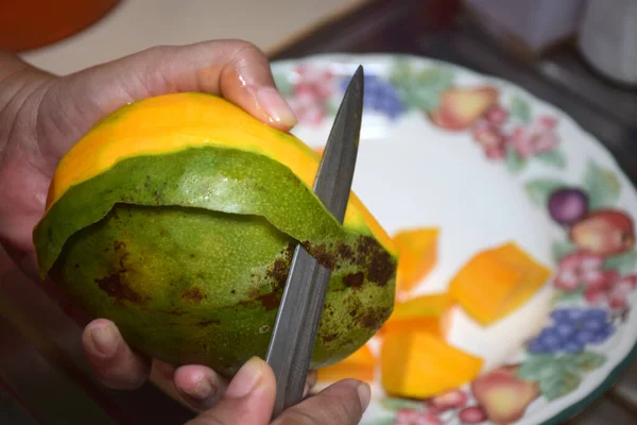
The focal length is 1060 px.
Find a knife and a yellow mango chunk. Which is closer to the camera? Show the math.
Knife: pixel (307, 267), depth: about 34.8 cm
Yellow mango chunk: pixel (424, 364), depth: about 44.1 cm
Compare the depths: 34.8 < 44.1
Closer: knife
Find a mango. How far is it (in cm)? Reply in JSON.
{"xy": [205, 234], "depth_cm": 34.6}
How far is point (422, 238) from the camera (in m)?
0.491
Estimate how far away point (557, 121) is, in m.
0.528
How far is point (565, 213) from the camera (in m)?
0.500
